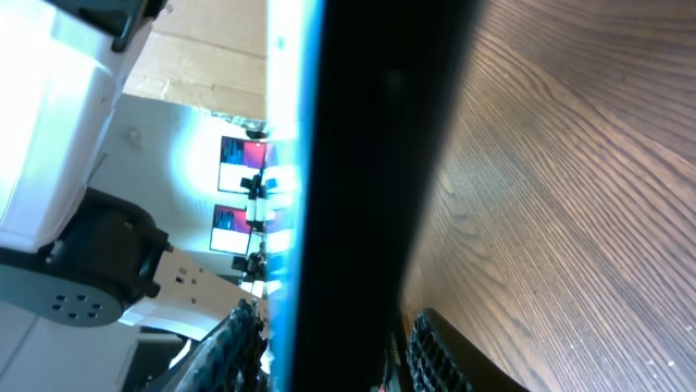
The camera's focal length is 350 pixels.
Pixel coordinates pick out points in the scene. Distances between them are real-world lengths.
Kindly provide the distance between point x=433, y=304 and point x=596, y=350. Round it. 0.19 metres.
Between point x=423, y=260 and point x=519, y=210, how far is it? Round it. 0.16 metres.
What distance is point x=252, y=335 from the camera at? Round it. 0.08 metres.
